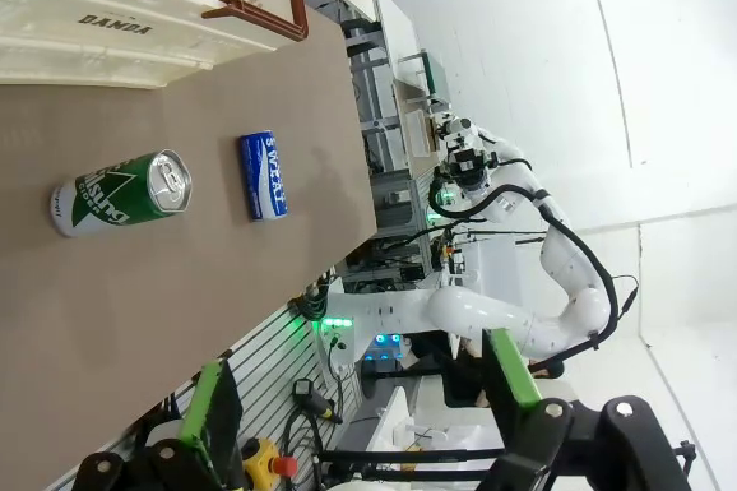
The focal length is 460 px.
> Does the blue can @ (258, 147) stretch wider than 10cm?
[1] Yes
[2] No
2
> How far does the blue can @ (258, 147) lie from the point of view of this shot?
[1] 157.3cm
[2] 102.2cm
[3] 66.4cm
3
